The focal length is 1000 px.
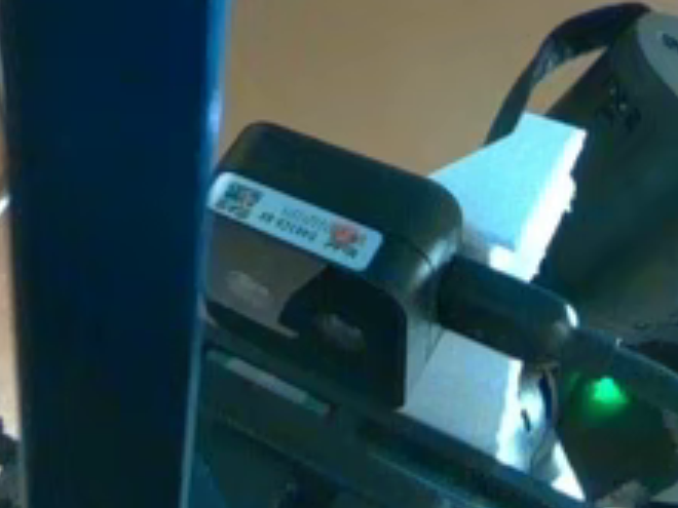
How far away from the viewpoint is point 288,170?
6.83 inches

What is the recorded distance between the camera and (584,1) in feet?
3.079

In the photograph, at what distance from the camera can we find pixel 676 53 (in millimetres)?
240

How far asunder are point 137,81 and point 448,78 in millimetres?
937

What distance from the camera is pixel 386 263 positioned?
167mm

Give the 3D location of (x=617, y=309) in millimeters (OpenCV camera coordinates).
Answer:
(62, 12, 251)

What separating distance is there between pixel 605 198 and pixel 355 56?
73.7 cm

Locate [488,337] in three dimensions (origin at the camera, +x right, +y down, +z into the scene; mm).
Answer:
(24, 13, 179)

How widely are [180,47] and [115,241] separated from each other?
12 mm

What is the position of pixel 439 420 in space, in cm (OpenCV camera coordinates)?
(1.9, 3.3, 21.6)

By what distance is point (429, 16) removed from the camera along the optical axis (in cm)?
93.8

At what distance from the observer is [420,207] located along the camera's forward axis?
0.557ft

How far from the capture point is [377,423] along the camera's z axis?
214 mm

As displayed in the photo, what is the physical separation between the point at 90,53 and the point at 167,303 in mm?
16

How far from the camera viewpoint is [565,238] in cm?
24.6

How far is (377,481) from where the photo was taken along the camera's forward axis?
20.2 cm
